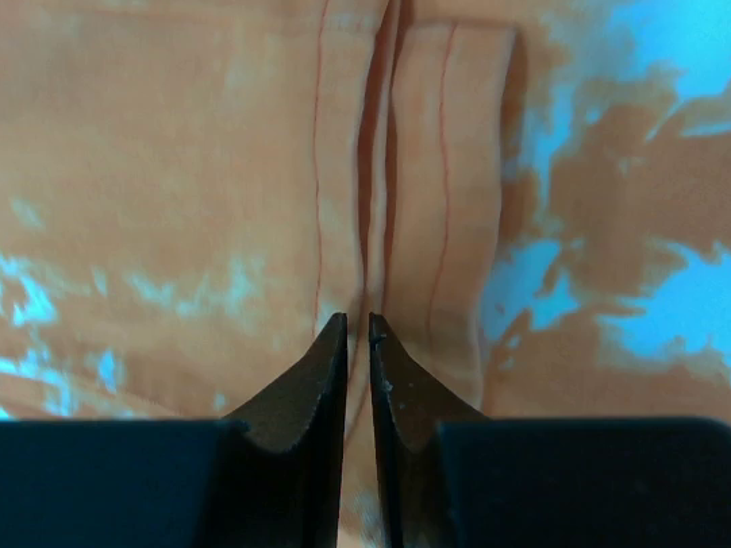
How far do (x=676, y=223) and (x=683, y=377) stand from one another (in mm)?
38

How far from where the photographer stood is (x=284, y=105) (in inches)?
5.65

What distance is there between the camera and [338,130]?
5.47 inches

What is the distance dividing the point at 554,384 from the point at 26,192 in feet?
0.611

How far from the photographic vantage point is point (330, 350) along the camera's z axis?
0.382 feet

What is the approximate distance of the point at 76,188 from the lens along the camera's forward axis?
0.583 ft

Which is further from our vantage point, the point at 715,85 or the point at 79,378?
the point at 79,378

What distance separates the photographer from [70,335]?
0.652 ft

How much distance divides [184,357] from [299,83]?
10.1 cm

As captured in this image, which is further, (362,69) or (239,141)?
(239,141)

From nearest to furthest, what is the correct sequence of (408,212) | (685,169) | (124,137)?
(685,169), (408,212), (124,137)

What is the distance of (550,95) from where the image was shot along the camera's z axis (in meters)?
0.119

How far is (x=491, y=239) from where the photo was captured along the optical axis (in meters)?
0.134

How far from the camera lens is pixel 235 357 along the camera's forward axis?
0.174m

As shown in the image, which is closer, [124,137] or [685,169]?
[685,169]

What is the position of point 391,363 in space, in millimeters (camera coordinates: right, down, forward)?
(5, 18, 106)

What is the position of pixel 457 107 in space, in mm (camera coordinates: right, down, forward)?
(22, -40, 126)

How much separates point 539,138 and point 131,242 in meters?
0.133

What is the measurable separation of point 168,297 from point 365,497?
0.091 metres

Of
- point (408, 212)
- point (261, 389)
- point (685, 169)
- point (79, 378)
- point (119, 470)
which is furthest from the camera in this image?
point (79, 378)

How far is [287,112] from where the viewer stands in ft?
0.472

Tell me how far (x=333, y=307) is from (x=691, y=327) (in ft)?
0.302

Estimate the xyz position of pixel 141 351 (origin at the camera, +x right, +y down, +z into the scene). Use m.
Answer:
(-0.080, 0.028, 0.189)
